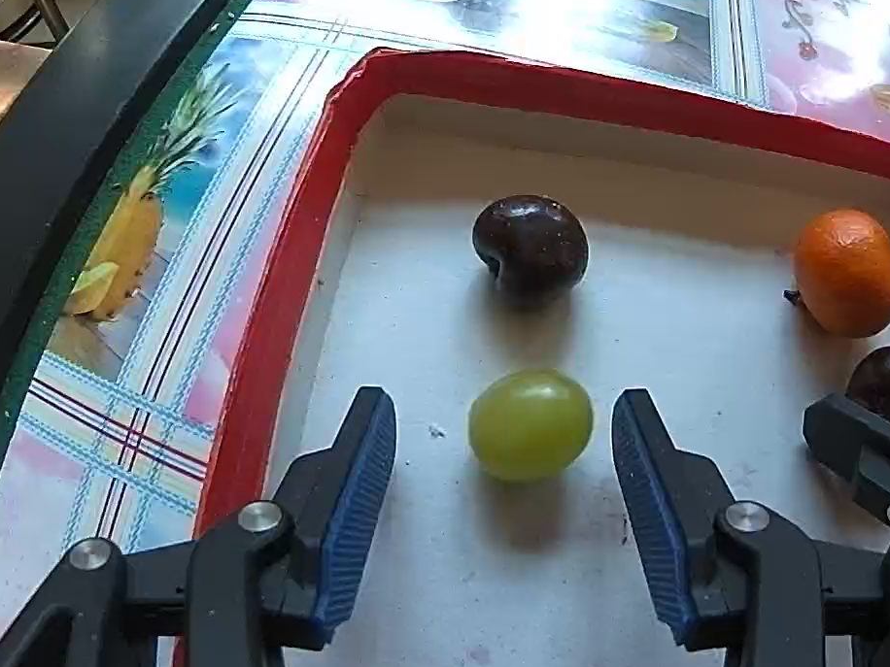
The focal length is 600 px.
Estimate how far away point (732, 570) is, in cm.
7.0
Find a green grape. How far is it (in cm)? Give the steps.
Pixel: (529, 425)
Edge pixels: (470, 440), (591, 409)
Apparent size = √((591 − 470)² + (440 − 409)²) = 125 px
True size ≈ 2.5 cm
Distance from the camera = focal length × true size / apparent size = 600 × 2.5 / 125 = 12.0 cm
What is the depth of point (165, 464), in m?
0.122
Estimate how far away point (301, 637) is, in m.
0.064
